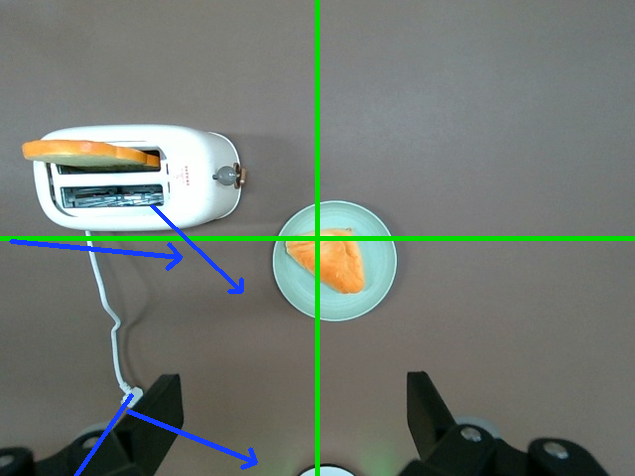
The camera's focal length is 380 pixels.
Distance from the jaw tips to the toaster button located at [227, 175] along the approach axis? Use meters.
0.328 metres
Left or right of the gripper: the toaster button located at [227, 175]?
left
